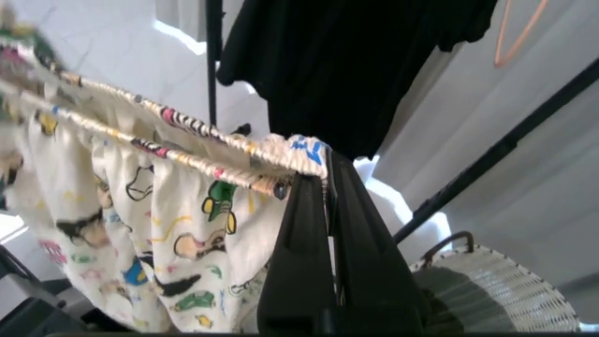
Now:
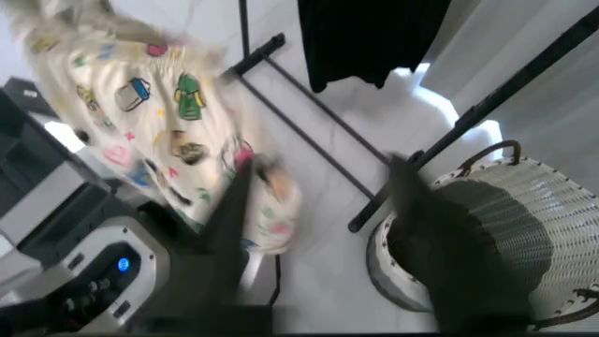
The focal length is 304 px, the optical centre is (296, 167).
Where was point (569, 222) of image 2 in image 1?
[526, 305]
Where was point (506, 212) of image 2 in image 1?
[469, 296]
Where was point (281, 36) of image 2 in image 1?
[247, 126]
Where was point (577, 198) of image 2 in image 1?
[528, 282]
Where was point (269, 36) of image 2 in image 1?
[235, 126]
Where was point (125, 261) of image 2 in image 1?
out of view
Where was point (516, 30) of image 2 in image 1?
[452, 129]
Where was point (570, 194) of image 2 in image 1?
[522, 278]
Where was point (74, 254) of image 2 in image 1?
out of view
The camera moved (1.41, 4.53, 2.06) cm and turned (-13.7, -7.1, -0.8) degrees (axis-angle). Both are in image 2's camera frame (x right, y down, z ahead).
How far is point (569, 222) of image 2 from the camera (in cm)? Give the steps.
In image 1: (526, 305)
Lens distortion: too large to triangulate
Estimated depth ≈ 70.4 cm
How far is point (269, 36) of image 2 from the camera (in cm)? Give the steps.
In image 1: (235, 126)
Lens distortion: small
With the camera's turn undone = (235, 126) rotated by (13.7, 7.1, 0.8) degrees = (272, 49)
Parallax in y = 49 - 36 = 13 px
Pixels from centre = 49 - 167 = -118 px
Depth = (focal length × move down - pixels from centre × move ahead) / parallax = (304 × 4.53 - (-118) × 2.06) / 13 = (1377.12 - (-243.08)) / 13 = 1620.2 / 13 = 124.6 cm
